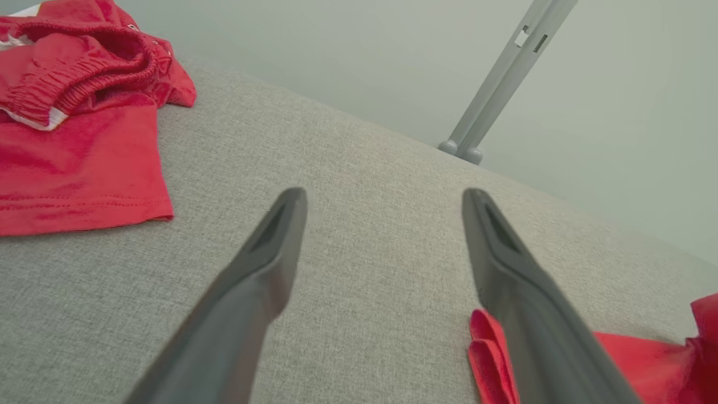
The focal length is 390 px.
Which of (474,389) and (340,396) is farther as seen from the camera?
(474,389)

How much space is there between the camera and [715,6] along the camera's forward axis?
61.1 centimetres

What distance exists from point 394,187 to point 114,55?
9.09 inches

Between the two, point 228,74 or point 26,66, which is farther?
point 228,74

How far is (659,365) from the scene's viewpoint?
0.27 m

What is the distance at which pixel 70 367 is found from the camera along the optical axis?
164mm

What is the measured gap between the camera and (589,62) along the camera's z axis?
680 mm

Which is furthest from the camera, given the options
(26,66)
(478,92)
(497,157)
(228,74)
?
(497,157)

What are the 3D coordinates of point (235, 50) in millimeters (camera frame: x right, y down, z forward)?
(-215, -267, 676)

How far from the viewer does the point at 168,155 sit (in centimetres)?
26.4

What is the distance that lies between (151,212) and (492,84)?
25.50 inches

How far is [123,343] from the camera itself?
177 millimetres

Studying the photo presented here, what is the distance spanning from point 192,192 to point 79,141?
0.219 ft

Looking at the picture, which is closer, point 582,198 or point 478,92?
point 478,92

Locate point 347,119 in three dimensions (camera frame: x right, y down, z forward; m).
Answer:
(-0.012, -0.092, 0.429)

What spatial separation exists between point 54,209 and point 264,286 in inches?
6.67

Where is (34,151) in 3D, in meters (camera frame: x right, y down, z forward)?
(-0.170, -0.026, 0.204)

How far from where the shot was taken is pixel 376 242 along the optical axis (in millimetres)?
279

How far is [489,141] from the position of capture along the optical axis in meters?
0.79

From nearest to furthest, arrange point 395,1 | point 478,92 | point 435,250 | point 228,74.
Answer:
point 435,250 < point 228,74 < point 395,1 < point 478,92

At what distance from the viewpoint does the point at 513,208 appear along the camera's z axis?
0.40 metres

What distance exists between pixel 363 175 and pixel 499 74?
49.0 cm

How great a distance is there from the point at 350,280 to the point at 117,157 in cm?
15.2
